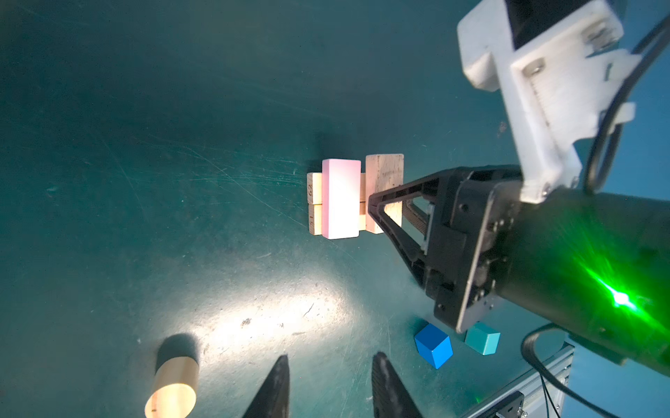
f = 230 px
Q1. Checking alignment: is the pink bar within 0.049 metres of the gripper's pointing line? Yes or no?
A1. Yes.

Q2. what sideways direction should the tan cylinder move in to be centred in the image horizontally?
A2. Right.

Q3. If the gripper picked up the teal cube seen at column 482, row 337, would it bring it closer to the camera or farther from the camera to place it at the pink bar?
A3. Closer.

Q4. On screen, must the pink bar move down or up to reach the teal cube seen at column 482, row 337?
A4. Down.

Q5. Which horizontal direction does the teal cube seen at column 482, row 337 take toward the pink bar in this image, right or left?
A5. Left.

